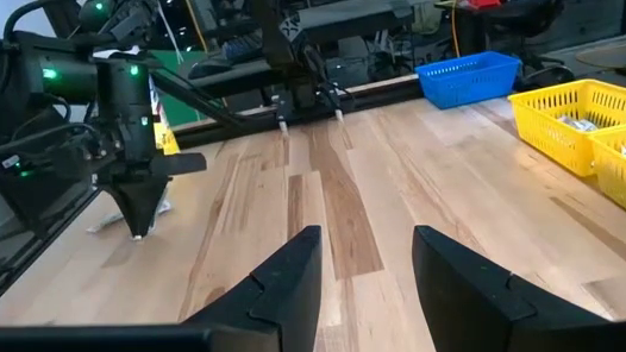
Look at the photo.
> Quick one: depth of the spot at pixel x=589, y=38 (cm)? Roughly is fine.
427 cm
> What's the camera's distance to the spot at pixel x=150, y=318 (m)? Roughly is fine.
0.35 m
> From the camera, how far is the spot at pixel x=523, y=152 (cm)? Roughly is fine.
46 cm
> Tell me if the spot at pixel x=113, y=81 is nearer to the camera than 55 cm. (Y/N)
Y
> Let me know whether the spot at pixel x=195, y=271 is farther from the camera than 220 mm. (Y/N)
Y
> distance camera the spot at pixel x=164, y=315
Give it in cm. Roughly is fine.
35 cm
